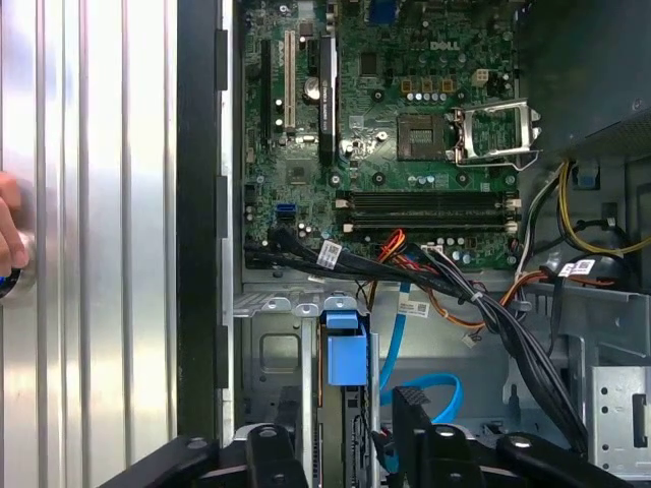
Operator: Depth to the spot at <444, 332>, please.
Options: 37.2 cm | 355.1 cm | 79.0 cm | 167.5 cm
Robot: 37.2 cm
Operator: depth of the spot at <109, 115>
Options: 18.3 cm | 37.5 cm
Robot: 37.5 cm
Operator: What's the depth to the spot at <197, 129>?
Options: 13.3 cm | 29.9 cm | 19.9 cm
Robot: 19.9 cm
Operator: Guess how far the spot at <44, 366> is from the lens.
Options: 37.2 cm | 8.4 cm | 17.6 cm
Robot: 37.2 cm
Operator: What's the camera depth reading for the spot at <143, 17>?
Options: 37.8 cm | 61.5 cm
Robot: 37.8 cm
Operator: camera to the spot at <80, 124> distance pls
Options: 81.4 cm | 37.4 cm
Robot: 37.4 cm
Operator: please estimate depth for the spot at <514, 24>
Options: 377.9 cm | 79.8 cm | 173.7 cm | 36.7 cm
Robot: 36.7 cm
